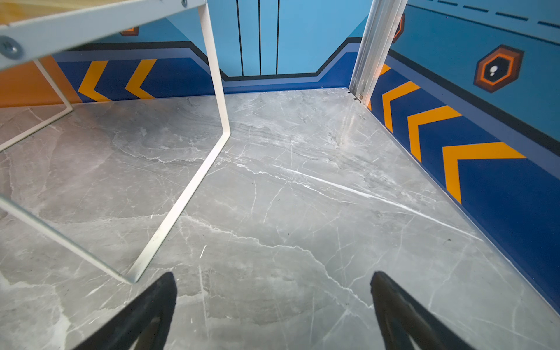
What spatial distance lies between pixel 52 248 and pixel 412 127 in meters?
0.504

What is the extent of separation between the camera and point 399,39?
0.359 m

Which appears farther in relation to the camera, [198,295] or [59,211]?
[59,211]

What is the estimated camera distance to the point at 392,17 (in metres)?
0.354

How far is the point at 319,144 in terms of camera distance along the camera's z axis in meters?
0.294

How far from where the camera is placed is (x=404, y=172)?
260mm

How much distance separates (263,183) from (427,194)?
0.650 ft

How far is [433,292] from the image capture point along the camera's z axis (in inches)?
6.53

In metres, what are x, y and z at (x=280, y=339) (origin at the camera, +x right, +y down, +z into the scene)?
(0.005, 0.116, 0.143)

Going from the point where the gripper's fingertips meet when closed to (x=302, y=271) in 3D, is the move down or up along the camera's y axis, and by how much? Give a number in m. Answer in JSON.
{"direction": "down", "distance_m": 0.035}

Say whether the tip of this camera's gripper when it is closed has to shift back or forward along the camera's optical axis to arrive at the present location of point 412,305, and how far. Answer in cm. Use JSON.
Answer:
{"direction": "back", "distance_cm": 2.5}

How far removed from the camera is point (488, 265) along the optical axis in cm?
18.2

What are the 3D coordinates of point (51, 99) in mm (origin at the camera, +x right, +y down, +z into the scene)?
(-430, -126, 380)

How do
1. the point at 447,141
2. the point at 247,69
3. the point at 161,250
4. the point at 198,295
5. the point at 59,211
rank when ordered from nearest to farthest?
the point at 198,295 → the point at 161,250 → the point at 59,211 → the point at 447,141 → the point at 247,69

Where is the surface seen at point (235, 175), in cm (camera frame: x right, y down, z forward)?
(-4.8, 0.8, 24.8)

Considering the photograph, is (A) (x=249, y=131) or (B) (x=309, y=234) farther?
(A) (x=249, y=131)

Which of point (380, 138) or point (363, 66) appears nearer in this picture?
point (380, 138)

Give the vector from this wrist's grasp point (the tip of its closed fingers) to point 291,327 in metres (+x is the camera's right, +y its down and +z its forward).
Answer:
(0.015, 0.061, 0.054)

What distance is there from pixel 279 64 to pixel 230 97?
126 mm

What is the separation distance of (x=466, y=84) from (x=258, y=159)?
0.961 feet

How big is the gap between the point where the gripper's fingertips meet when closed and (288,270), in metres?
0.089

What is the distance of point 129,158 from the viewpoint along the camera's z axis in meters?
0.263

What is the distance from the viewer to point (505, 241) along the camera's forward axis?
0.238 meters

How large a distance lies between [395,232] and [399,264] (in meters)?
0.031

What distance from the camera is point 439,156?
30.9cm

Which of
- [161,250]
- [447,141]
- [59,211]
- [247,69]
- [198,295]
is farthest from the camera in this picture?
[247,69]

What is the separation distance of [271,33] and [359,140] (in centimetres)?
25.4
